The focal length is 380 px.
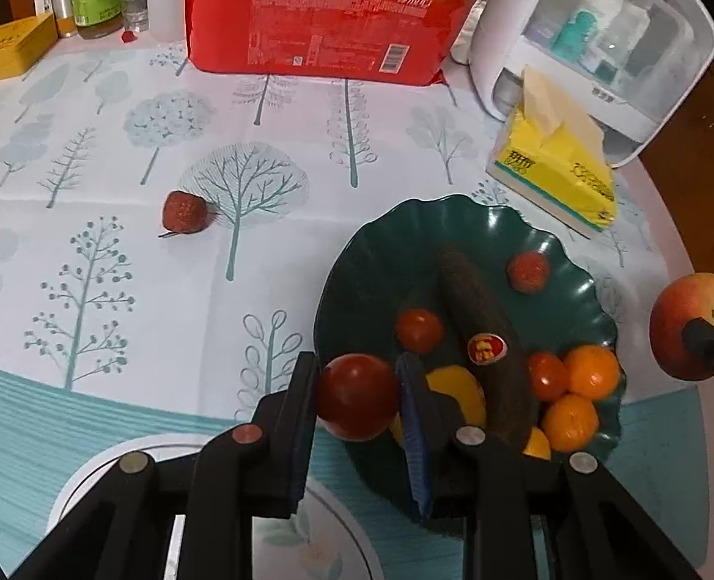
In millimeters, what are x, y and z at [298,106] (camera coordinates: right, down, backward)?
(-56, -175, -327)

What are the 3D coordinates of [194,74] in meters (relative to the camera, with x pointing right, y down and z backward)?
(-0.171, -0.224, -0.321)

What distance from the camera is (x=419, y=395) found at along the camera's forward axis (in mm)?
93

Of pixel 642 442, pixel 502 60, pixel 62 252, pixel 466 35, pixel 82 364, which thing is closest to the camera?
pixel 82 364

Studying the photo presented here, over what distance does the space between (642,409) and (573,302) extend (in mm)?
135

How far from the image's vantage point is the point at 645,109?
12.57 inches

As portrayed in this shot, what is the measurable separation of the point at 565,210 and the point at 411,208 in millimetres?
181

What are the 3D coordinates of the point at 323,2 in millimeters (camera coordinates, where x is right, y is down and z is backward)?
(-29, -256, -263)

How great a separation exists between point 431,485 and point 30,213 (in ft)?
1.071

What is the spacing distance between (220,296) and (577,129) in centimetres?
35.4

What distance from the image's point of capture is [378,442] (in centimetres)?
19.4

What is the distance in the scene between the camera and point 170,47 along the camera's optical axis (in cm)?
33.7

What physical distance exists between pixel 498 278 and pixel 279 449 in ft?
0.802

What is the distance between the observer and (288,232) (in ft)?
0.855

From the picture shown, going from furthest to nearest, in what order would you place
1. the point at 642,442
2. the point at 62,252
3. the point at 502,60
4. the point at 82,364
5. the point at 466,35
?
the point at 466,35 → the point at 502,60 → the point at 642,442 → the point at 62,252 → the point at 82,364

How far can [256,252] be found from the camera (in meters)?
0.248

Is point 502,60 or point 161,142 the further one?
point 502,60

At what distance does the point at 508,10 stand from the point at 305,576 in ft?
1.672

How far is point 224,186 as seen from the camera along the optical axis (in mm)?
266

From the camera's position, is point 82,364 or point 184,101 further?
point 184,101

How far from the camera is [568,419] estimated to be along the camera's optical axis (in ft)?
0.674

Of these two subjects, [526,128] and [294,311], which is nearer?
[294,311]

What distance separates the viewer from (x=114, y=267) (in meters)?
0.216
